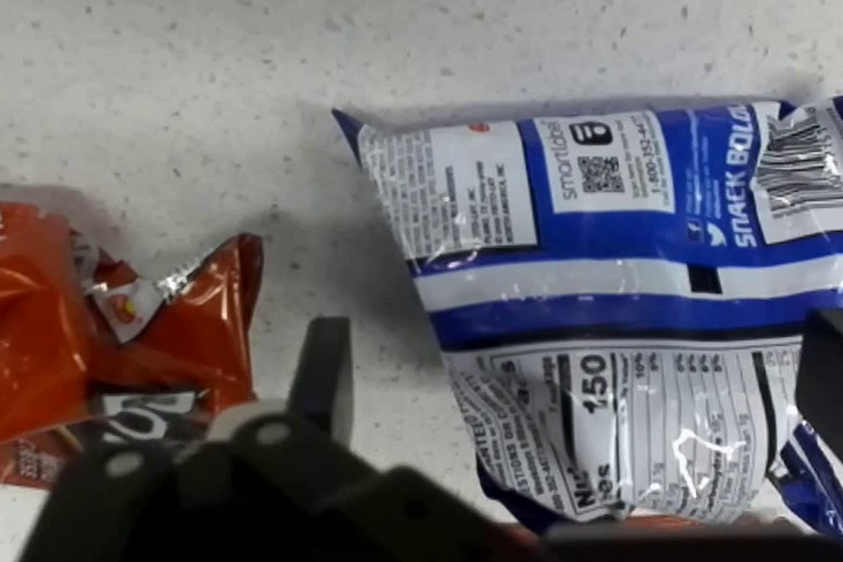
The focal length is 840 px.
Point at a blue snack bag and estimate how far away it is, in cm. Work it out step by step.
Pixel: (627, 241)
Opposite edges: (613, 114), (635, 509)
Apparent size = √((635 - 613)² + (509 - 114)²) = 396 px
Physical size ≈ 10.6 cm
Distance from the camera = focal length × physical size / apparent size = 840 × 10.6 / 396 = 22.5 cm
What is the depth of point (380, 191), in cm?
20.7
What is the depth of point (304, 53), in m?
0.219
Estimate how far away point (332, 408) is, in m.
0.128
